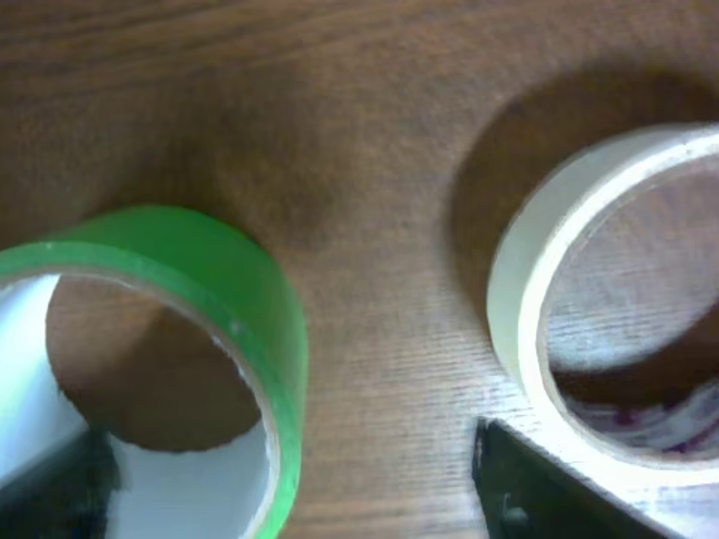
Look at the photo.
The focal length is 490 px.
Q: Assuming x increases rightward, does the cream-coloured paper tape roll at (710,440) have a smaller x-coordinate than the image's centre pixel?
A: no
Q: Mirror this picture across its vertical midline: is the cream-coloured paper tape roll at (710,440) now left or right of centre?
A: left
